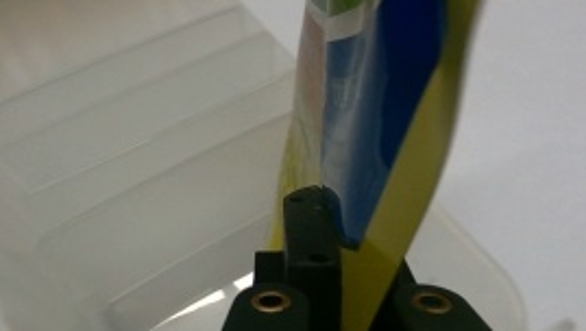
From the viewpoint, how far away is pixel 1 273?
12.5cm

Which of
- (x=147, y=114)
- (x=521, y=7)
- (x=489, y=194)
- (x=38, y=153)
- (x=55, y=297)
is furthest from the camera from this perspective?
(x=521, y=7)

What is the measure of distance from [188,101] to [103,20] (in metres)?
0.058

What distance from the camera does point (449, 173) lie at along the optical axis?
0.252m

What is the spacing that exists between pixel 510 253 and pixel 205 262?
14.4 cm

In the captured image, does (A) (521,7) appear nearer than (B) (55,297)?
No

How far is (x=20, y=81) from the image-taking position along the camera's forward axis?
8.72 inches

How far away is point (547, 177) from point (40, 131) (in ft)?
0.814

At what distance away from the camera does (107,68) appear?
8.51 inches

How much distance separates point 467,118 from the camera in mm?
275

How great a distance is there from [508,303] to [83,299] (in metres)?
0.185

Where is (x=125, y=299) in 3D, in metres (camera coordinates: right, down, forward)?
(-0.074, 0.059, 0.202)

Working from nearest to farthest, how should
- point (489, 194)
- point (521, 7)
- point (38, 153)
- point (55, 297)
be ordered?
point (55, 297), point (38, 153), point (489, 194), point (521, 7)

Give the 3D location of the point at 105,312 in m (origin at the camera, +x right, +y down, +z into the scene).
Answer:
(-0.081, 0.064, 0.197)

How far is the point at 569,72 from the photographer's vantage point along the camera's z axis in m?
0.298

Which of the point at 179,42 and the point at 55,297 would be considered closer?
the point at 55,297

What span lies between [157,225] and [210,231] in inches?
0.96

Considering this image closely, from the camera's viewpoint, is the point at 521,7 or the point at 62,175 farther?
the point at 521,7

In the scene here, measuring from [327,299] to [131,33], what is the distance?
201 mm

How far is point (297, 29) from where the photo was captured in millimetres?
317

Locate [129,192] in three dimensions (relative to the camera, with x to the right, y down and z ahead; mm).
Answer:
(-72, 12, 205)

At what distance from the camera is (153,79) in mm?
220

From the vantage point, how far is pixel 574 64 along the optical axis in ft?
0.996
